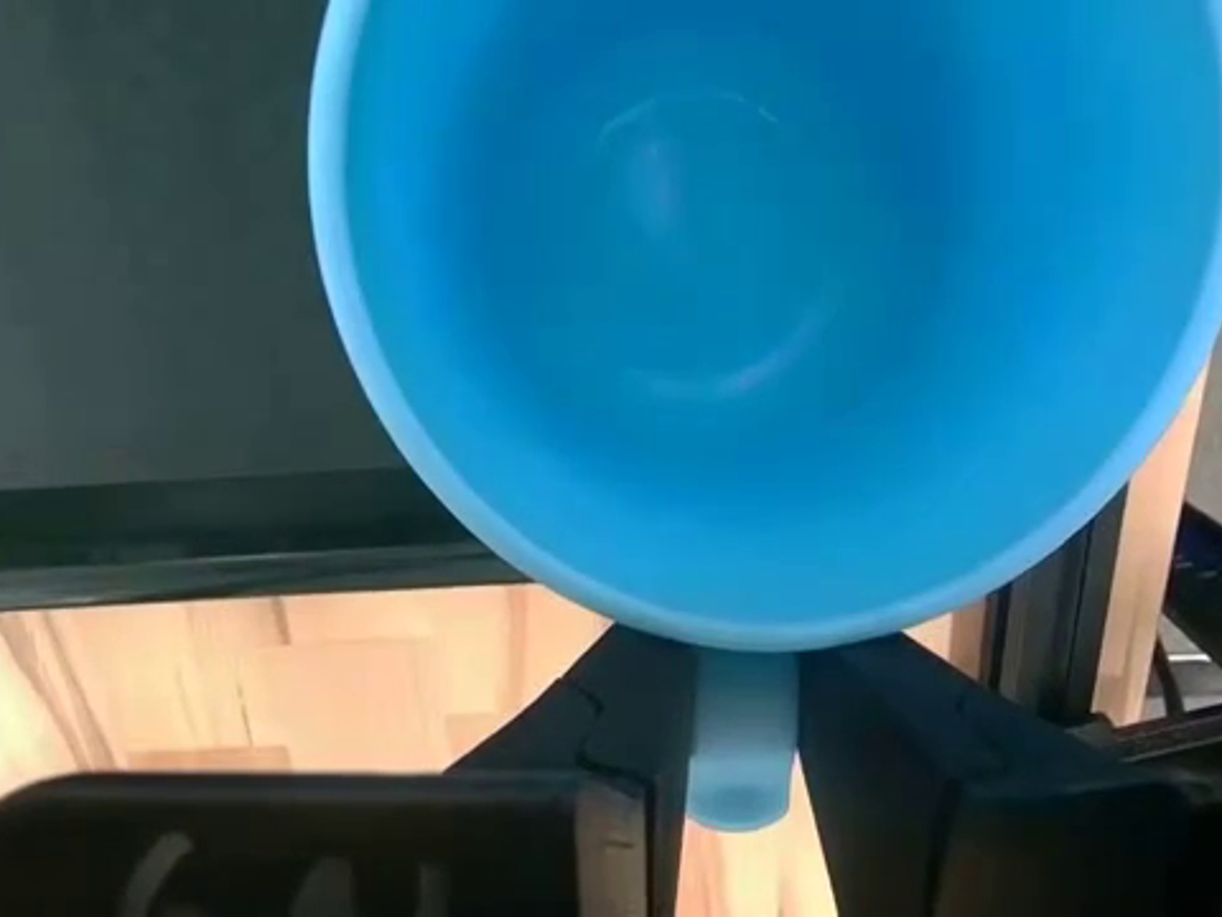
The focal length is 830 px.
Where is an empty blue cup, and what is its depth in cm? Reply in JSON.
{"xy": [782, 281], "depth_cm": 13.7}
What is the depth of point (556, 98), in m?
0.119
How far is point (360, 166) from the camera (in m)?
0.071
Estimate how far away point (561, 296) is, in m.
0.131
